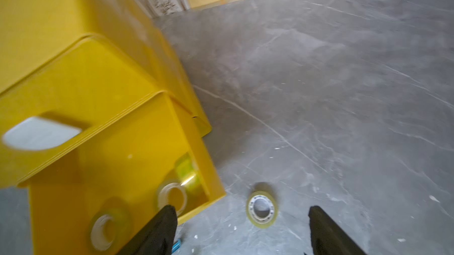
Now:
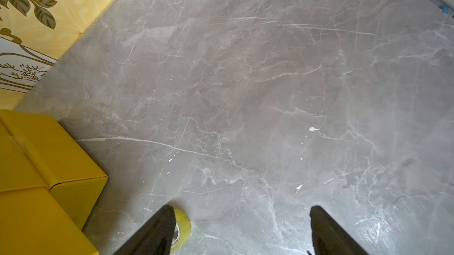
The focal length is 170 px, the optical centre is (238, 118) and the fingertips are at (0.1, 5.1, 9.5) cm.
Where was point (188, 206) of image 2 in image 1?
[280, 196]
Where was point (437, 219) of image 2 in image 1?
out of view
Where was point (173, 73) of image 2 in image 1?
[307, 79]
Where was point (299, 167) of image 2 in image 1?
[407, 223]
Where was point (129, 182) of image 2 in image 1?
[228, 145]
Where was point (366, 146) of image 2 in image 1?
out of view
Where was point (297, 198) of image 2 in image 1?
[396, 248]
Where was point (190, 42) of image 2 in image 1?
[334, 62]
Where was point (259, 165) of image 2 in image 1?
[367, 200]
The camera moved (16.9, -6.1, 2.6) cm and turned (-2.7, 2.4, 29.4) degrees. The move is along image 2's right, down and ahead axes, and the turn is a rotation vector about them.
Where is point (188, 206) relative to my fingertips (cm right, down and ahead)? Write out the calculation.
Match in image 1: (280, 196)
Lens distortion: small
Without the rotation = (280, 196) rotated by (2.7, -2.4, -29.4) degrees = (302, 158)
Disparity in x = 302 - 188 = 114 px
Pixels from centre = 302 - 238 = 64 px
Depth = (focal length × move right - pixels from centre × move ahead) / disparity = (170 × 16.9 - 64 × 2.6) / 114 = (2873 - 166.4) / 114 = 2706.6 / 114 = 23.7 cm
Right of the camera ≈ -7.1 cm
Down from the camera ≈ 11.6 cm
Offset = (right, down, depth) - fingertips = (-7.1, 11.6, 23.7) - (0.1, 5.1, 9.5) = (-7.2, 6.5, 14.2) cm
Between the fingers? no
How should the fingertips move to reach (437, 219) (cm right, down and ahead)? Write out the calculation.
Match in image 1: out of view, so can't triangulate
Estimated depth ≈ 16.6 cm
Right of the camera ≈ 19.5 cm
Down from the camera ≈ 9.3 cm
Offset = (right, down, depth) - fingertips = (19.5, 9.3, 16.6) - (0.1, 5.1, 9.5) = (19.4, 4.2, 7.1) cm
Between the fingers? no
